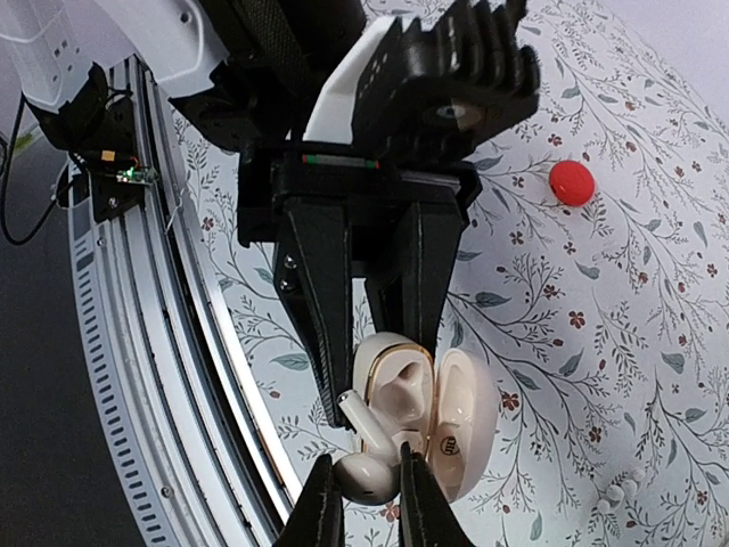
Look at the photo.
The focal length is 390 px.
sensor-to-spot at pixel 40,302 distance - 35 cm
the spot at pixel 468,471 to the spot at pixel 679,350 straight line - 33 cm
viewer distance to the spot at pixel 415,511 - 7 cm
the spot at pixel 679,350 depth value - 29 cm
